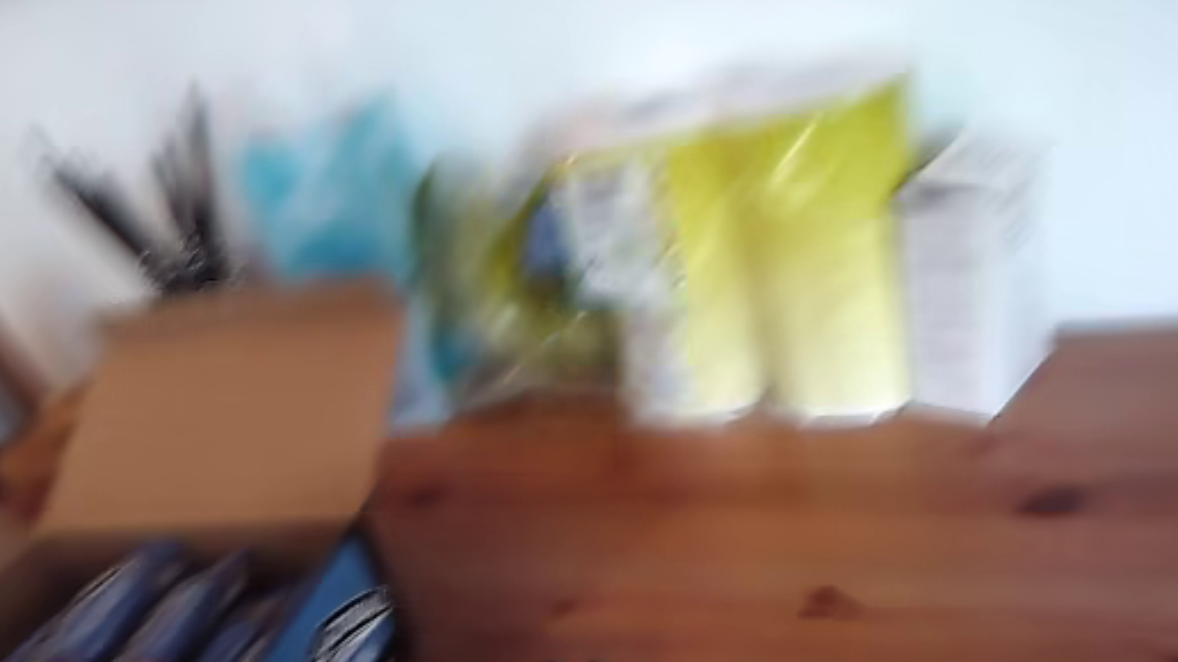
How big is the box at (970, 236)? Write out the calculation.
True size ~ 17.0 cm
Edges: (961, 138), (988, 420)
Size in pixels = sqrt((988 - 961)**2 + (420 - 138)**2) = 283 px
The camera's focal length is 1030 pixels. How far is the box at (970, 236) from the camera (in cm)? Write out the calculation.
Depth = focal length * true size / size in pixels = 1030 * 17.0 / 283 = 61.9 cm
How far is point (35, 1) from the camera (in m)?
0.828
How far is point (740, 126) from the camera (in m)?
0.595
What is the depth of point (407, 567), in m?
0.672
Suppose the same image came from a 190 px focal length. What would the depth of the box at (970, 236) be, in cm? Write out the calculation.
Depth = focal length * true size / size in pixels = 190 * 17.0 / 283 = 11.4 cm
